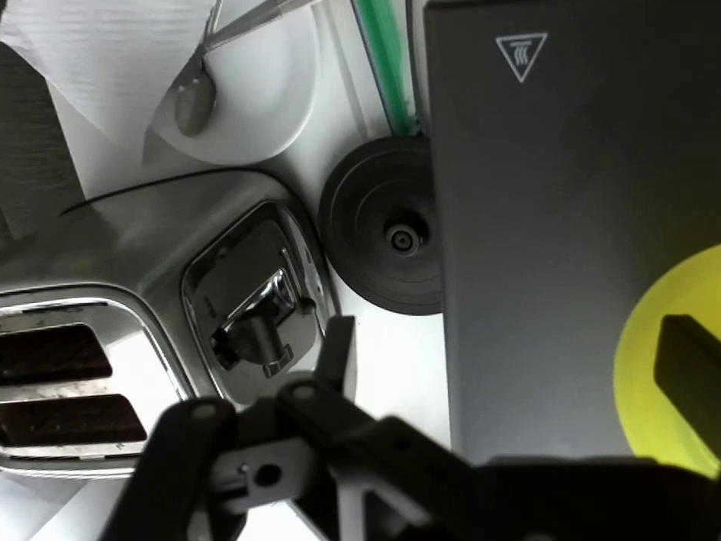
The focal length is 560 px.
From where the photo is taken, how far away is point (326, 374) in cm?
12.6

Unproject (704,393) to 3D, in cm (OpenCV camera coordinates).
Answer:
(8.3, 3.0, 13.0)

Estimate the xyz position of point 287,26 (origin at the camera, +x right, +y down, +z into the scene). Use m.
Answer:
(-0.053, -0.178, 0.414)

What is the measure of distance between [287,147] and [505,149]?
0.280 m

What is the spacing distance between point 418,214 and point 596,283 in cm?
22.0

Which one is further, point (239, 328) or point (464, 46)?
point (239, 328)

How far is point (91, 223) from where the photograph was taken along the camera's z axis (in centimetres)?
44.4

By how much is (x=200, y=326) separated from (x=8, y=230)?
104.6 cm

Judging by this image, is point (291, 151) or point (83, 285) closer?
point (83, 285)

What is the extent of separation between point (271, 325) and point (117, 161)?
0.795ft

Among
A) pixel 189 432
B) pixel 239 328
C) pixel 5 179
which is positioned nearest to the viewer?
pixel 189 432

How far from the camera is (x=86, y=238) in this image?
41.4 cm

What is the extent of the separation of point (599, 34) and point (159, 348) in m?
0.279

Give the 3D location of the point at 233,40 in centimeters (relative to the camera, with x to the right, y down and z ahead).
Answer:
(-9.4, -17.3, 43.0)

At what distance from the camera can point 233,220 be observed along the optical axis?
40.5cm

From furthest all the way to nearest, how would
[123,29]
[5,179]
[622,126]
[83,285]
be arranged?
[5,179]
[123,29]
[83,285]
[622,126]

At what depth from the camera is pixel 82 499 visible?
0.952 metres

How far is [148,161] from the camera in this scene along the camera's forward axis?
0.510m

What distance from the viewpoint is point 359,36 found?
1.309ft

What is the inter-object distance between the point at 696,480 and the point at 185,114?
0.456m

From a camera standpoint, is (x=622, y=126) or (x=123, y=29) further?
(x=123, y=29)

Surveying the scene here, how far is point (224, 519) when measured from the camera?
4.31 inches

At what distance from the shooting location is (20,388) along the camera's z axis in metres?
0.380
